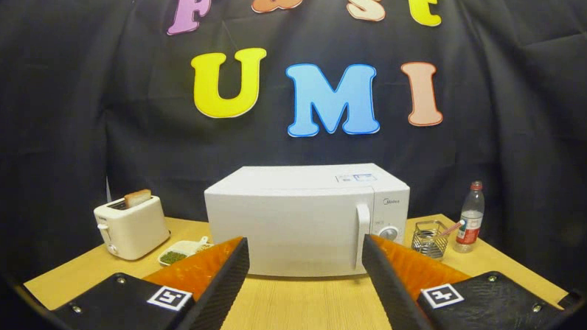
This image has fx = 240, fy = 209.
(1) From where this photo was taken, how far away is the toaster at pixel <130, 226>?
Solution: 50.6 cm
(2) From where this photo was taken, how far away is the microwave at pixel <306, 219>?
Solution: 43.9 cm
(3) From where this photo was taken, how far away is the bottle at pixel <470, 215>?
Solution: 44.8 cm
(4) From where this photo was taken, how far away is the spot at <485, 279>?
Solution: 6.3 cm
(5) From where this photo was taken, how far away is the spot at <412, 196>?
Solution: 84.7 cm
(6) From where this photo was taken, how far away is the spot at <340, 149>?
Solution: 85.9 cm
